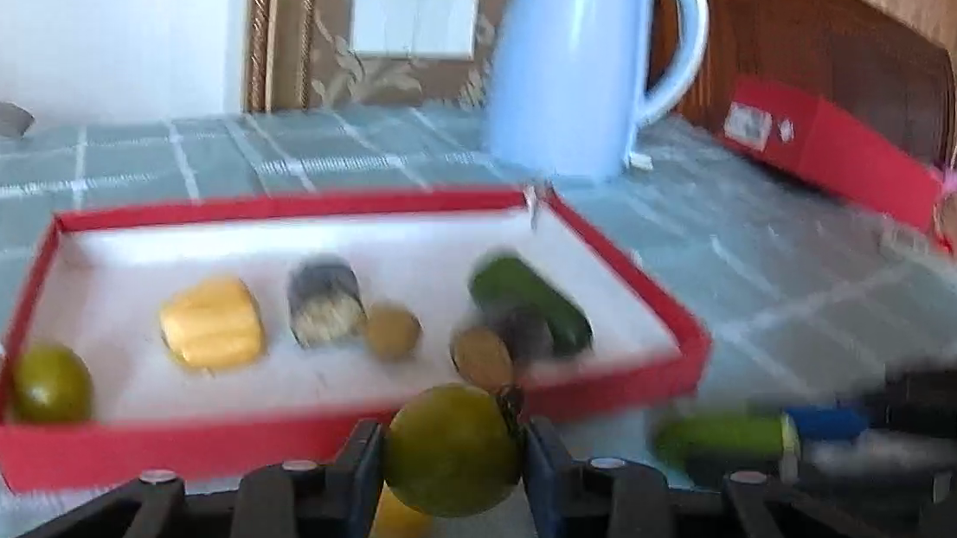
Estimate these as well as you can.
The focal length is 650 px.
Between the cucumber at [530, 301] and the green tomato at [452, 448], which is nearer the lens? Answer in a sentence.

Measured from the camera, the closer of the green tomato at [452, 448] and the cucumber at [530, 301] is the green tomato.

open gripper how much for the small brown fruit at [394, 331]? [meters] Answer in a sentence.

The small brown fruit at [394, 331] has a width of 0.026 meters.

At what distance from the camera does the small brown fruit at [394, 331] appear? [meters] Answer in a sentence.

Seen from the camera, the small brown fruit at [394, 331] lies at a depth of 0.297 meters.

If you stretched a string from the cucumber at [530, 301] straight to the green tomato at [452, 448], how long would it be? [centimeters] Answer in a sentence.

The direct distance between the cucumber at [530, 301] and the green tomato at [452, 448] works out to 18.7 centimeters.

